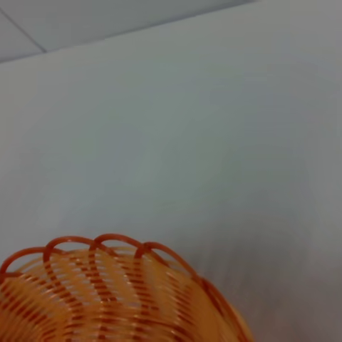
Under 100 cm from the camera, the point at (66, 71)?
yes
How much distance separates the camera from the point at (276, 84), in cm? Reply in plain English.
The point at (276, 84) is at a depth of 33.1 cm.
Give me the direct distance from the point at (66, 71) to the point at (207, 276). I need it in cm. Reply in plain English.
From the point at (66, 71) to the point at (207, 276) it is 32.6 cm.
